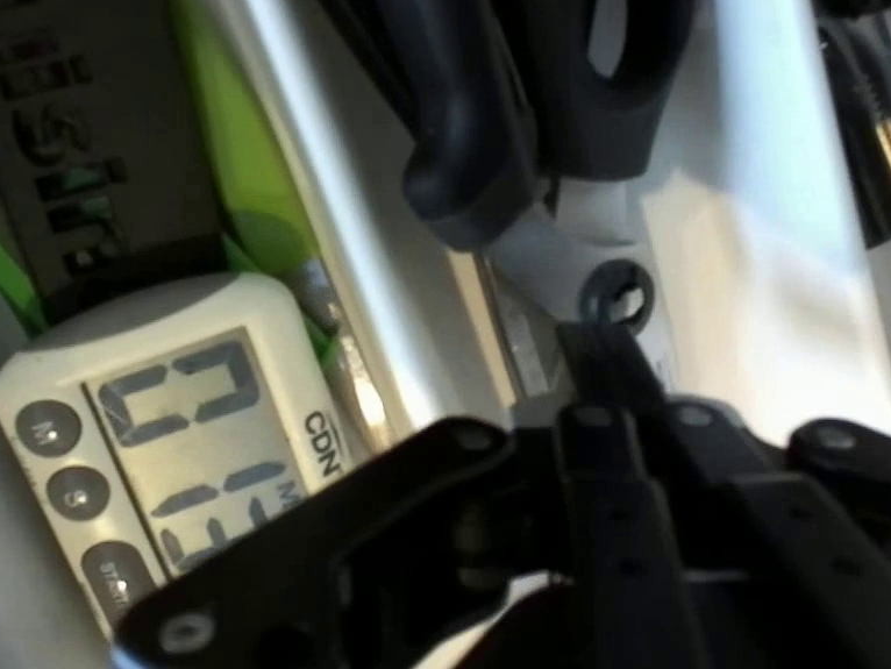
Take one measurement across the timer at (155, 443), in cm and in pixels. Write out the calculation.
True span ≈ 6.2 cm
Edge pixels: (38, 501), (317, 365)
Span in the image = √((317 - 38)² + (501 - 365)²) = 310 px
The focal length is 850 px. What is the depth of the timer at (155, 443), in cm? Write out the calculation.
Distance = focal length × true span / span in the image = 850 × 6.2 / 310 = 17.0 cm
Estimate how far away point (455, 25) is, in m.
0.14
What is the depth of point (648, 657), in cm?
7.3
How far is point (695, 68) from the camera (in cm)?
18.8
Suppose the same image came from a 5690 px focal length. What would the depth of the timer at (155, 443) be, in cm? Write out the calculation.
Distance = focal length × true span / span in the image = 5690 × 6.2 / 310 = 113.8 cm
